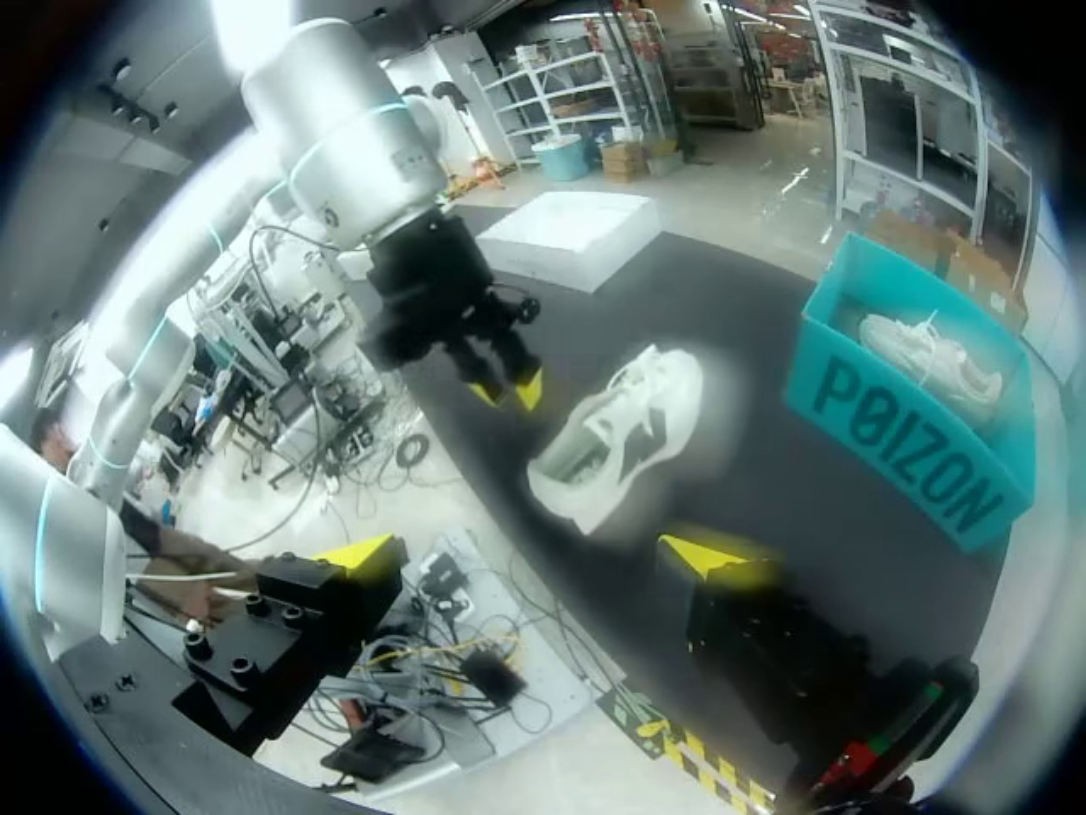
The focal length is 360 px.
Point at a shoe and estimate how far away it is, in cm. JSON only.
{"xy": [626, 435], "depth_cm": 39.1}
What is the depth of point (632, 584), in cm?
36.6
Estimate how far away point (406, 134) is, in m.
0.17
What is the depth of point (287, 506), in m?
1.85
